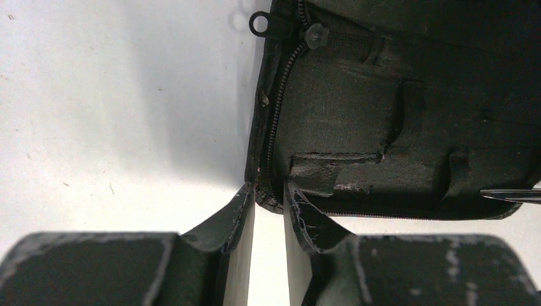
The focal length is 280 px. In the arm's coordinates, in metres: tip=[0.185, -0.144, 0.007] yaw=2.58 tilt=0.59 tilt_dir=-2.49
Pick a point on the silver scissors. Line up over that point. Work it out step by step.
Silver scissors: pixel (519, 196)
Spot straight below the gripper: (268, 186)
Error right in the image ~ 0.181 m
Error up in the image ~ -0.025 m
Image right, in the arm's axes = (cos(yaw), sin(yaw)) = (cos(2.58), sin(2.58)) = (-0.846, 0.533)
Image up, in the arm's axes = (-sin(yaw), cos(yaw)) = (-0.533, -0.846)
Move = error right * image right + error up * image up = 0.181 * (-0.846, 0.533) + (-0.025) * (-0.533, -0.846) = (-0.140, 0.118) m
Goal = tip + move = (0.185, -0.144) + (-0.140, 0.118) = (0.045, -0.026) m
Distance to move = sqrt((-0.140)**2 + 0.118**2) = 0.183 m
Already lined up (within 0.02 m)? 0.183 >= 0.02, so no
